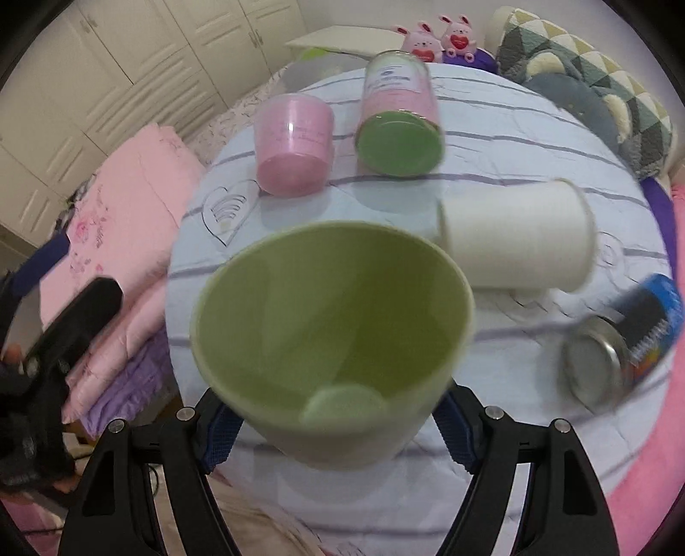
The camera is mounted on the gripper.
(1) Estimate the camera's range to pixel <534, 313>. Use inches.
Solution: around 5.5 inches
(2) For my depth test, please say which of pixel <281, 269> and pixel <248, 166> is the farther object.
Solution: pixel <248, 166>
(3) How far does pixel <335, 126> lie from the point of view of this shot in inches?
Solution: around 8.9 inches
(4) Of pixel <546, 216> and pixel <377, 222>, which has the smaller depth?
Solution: pixel <546, 216>
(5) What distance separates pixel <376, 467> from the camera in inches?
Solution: around 5.1 inches
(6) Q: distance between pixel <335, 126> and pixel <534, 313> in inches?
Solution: around 9.4 inches
